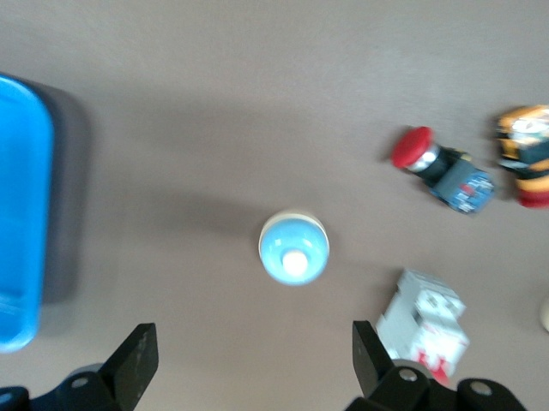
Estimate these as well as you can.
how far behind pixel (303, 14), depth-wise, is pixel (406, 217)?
Approximately 4.4 centimetres.
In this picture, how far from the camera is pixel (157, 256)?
Approximately 32.3 centimetres.
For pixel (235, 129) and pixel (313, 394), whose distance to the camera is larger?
Pixel (313, 394).
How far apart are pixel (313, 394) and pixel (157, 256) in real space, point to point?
Approximately 22.7 centimetres.
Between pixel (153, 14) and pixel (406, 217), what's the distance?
Approximately 27.1 centimetres.
